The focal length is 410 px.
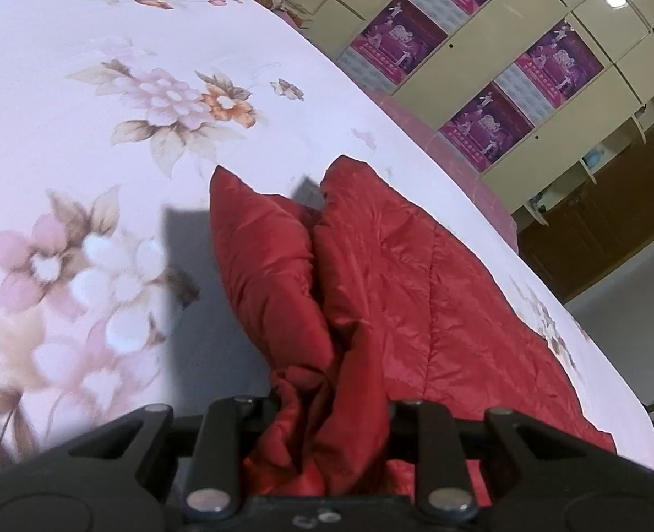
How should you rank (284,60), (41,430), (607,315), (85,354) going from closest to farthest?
(41,430) → (85,354) → (284,60) → (607,315)

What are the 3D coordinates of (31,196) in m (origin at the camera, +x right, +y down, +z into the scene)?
(-0.153, -0.038, 0.170)

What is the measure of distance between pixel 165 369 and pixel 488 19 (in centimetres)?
249.2

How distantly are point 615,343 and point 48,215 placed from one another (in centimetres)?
330.5

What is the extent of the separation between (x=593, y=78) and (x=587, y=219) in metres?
1.23

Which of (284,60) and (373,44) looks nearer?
(284,60)

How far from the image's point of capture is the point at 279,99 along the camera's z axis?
41.6 centimetres

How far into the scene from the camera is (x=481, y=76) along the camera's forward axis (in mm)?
2109

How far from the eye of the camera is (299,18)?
2135 millimetres

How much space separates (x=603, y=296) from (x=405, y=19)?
2660 millimetres

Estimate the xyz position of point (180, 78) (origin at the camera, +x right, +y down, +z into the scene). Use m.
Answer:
(-0.130, -0.168, 0.322)

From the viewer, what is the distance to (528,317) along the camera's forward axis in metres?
0.54

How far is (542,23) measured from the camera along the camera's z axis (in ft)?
5.98

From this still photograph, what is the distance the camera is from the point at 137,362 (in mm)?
164

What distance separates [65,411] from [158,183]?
149mm

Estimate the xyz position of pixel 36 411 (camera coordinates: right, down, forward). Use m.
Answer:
(-0.113, 0.054, 0.122)

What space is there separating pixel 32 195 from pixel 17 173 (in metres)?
0.02

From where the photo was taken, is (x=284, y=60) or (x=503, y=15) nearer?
(x=284, y=60)

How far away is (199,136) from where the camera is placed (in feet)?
0.94

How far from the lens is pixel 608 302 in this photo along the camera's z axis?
280.2 centimetres

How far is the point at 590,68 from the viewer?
72.77 inches

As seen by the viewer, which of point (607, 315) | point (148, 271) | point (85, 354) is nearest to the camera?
point (85, 354)

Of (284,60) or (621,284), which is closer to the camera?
(284,60)
